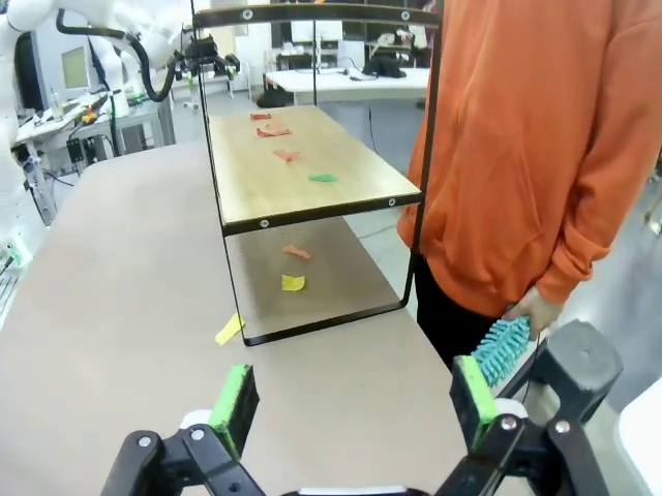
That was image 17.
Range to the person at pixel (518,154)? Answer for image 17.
47.2cm.
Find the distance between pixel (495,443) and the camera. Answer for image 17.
8.1cm.
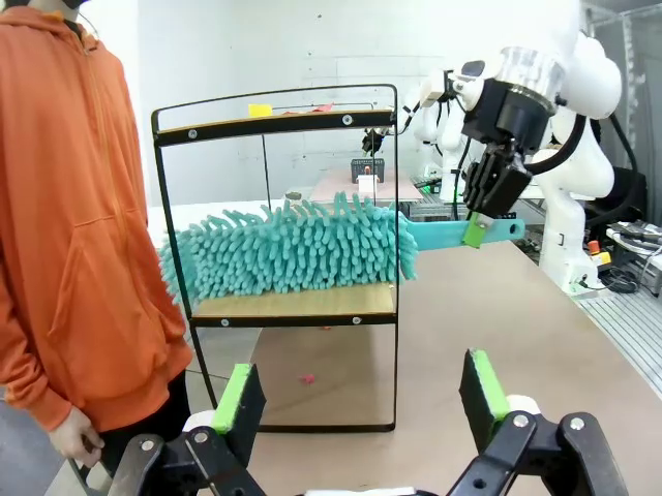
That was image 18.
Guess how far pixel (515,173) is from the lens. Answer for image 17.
48.8cm.
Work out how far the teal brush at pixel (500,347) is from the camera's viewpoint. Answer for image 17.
59.9cm.
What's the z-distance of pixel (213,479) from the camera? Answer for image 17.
7.8cm.
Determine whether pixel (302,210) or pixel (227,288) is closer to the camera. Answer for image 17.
Pixel (302,210).
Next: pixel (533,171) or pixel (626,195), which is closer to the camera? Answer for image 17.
Pixel (626,195).
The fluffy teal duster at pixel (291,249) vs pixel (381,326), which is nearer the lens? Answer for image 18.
The fluffy teal duster at pixel (291,249).
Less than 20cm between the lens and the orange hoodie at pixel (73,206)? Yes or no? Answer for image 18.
No.
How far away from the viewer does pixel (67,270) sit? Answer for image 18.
36.9cm.
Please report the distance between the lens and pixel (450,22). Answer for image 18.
296.1cm.
